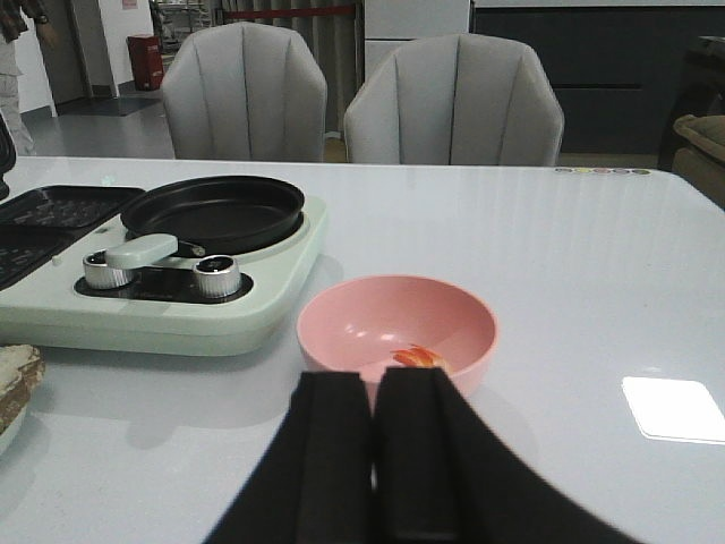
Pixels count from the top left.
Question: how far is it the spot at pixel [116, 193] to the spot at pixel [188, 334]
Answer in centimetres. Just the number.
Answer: 29.9

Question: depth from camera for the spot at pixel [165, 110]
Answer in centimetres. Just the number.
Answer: 163.5

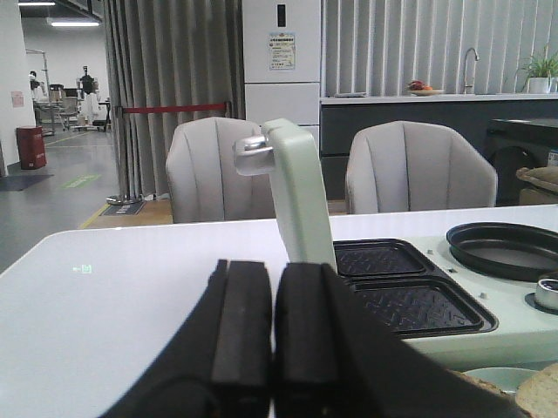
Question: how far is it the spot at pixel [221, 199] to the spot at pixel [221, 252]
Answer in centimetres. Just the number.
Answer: 103.3

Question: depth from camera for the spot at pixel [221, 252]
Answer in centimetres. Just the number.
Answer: 75.2

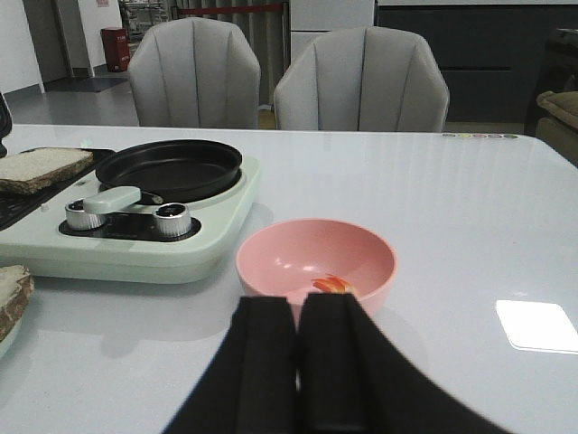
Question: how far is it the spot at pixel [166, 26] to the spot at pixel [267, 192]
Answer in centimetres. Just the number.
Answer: 131.0

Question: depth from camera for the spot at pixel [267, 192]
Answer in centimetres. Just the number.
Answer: 63.4

